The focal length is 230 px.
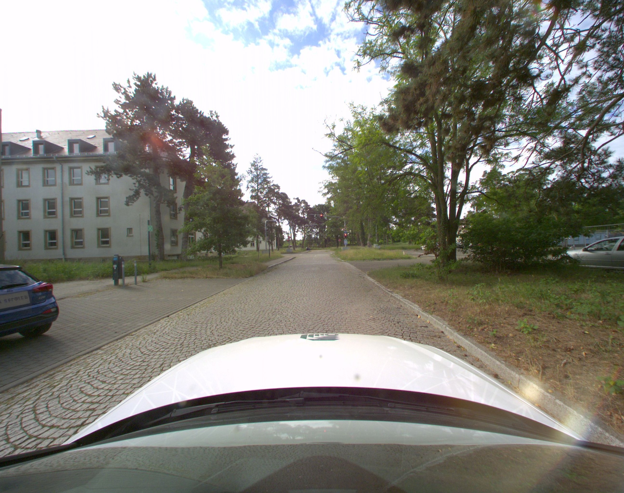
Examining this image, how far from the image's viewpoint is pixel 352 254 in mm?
26031

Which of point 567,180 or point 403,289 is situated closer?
point 403,289

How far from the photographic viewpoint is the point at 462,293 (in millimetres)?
5400

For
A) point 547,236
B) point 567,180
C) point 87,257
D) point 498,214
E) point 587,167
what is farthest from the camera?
point 87,257

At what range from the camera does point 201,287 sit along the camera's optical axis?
33.4ft

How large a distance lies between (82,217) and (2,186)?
14249mm

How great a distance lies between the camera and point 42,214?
85.5 feet

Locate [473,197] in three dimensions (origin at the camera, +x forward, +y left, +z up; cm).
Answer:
(1249, -839, 250)

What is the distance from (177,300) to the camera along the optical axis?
7.63 meters

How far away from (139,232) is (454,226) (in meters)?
30.0

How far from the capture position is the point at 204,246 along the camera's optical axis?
568 inches

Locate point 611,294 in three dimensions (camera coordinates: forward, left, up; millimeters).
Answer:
(4485, -5668, -931)

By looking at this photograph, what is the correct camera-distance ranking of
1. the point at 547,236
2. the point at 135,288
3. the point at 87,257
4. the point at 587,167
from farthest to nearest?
the point at 87,257, the point at 135,288, the point at 547,236, the point at 587,167

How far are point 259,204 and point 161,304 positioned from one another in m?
51.0

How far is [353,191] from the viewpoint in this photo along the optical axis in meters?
10.6

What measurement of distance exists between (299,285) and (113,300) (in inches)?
247

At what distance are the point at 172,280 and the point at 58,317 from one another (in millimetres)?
7907

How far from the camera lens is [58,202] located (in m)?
26.1

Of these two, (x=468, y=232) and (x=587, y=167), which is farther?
(x=468, y=232)

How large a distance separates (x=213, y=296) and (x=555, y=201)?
1154cm

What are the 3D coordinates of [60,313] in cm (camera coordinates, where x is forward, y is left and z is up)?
(465, 509, -134)

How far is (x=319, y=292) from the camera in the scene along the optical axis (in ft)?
24.9
